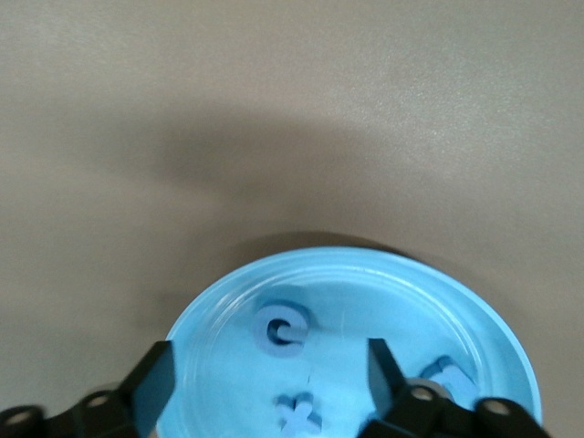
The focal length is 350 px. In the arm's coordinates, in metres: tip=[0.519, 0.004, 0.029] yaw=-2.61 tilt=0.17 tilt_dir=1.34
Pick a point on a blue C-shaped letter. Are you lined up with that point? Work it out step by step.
Blue C-shaped letter: pixel (282, 328)
Spot straight below the gripper: (279, 320)
Gap right in the image ≈ 0.001 m
Gap up in the image ≈ -0.005 m
Image right, in the arm's axes = (cos(yaw), sin(yaw)) = (cos(-2.61), sin(-2.61)) = (-0.862, -0.507)
Image up, in the arm's axes = (-sin(yaw), cos(yaw)) = (0.507, -0.862)
Move = gap right × image right + gap up × image up = 0.001 × (-0.862, -0.507) + (-0.005) × (0.507, -0.862) = (-0.003, 0.004) m
Target = tip + move = (0.519, 0.004) + (-0.003, 0.004) = (0.516, 0.008) m
Length of the move = √((-0.003)² + 0.004²) = 0.005 m
Lined up (within 0.02 m)? 0.005 < 0.02, so yes
